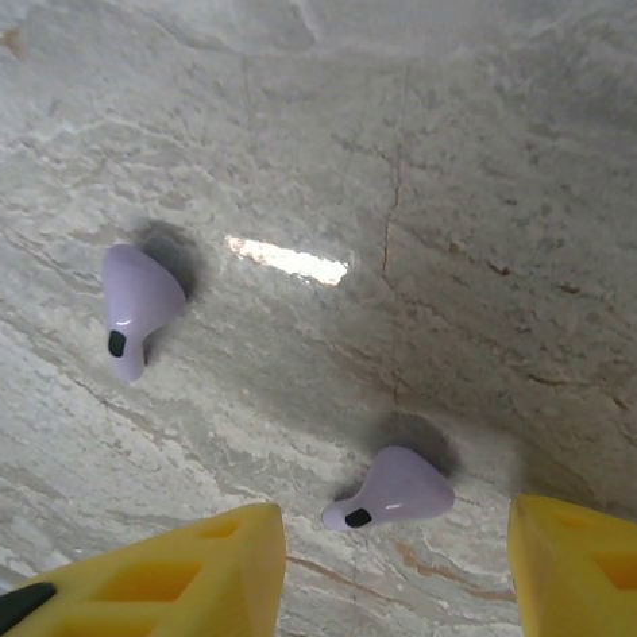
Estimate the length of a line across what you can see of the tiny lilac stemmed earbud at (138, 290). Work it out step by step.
True size: about 1.7 cm
Edge pixels: (107, 340), (157, 261)
Size in pixels = sqrt((157 - 107)^2 + (340 - 261)^2) = 93 px
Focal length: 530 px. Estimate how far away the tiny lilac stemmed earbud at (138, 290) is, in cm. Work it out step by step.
Distance from the camera = focal length * true size / size in pixels = 530 * 1.7 / 93 = 9.7 cm
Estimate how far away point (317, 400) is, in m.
0.10
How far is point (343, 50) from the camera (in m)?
0.07
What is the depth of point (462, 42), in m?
0.07
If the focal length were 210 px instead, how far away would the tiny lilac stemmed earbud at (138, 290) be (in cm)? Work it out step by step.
Distance from the camera = focal length * true size / size in pixels = 210 * 1.7 / 93 = 3.8 cm
